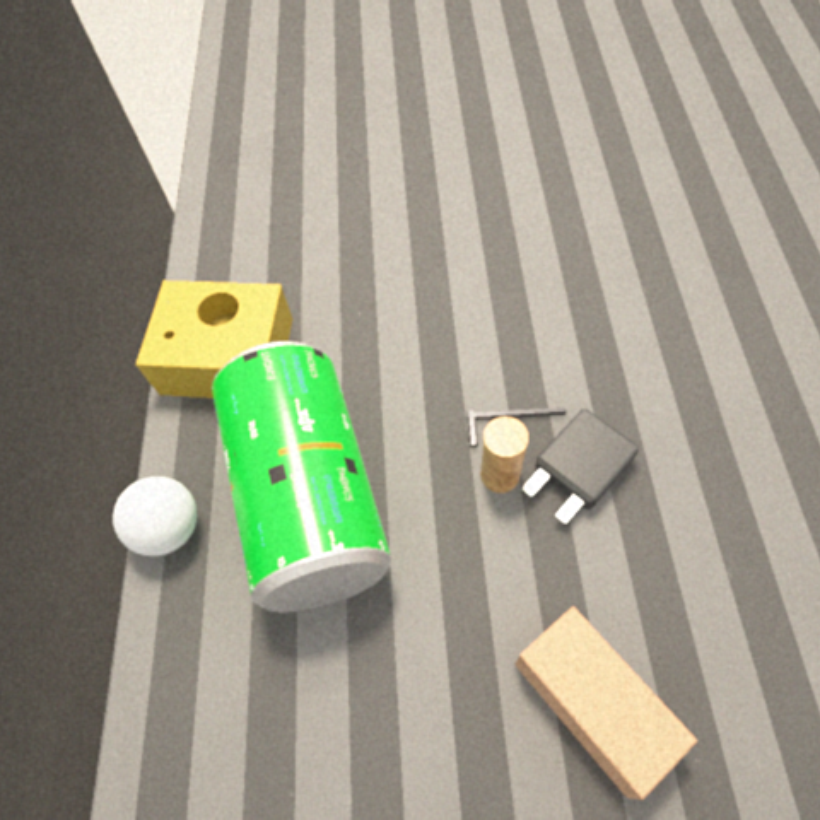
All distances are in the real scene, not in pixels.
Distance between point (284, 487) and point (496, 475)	11.0 cm
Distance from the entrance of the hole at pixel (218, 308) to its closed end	2.1 cm
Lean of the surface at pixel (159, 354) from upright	90°
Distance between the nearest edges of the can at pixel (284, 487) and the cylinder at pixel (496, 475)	5.9 cm
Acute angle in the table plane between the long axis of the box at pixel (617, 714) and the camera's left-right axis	51°
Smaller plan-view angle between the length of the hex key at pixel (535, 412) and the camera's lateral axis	2°
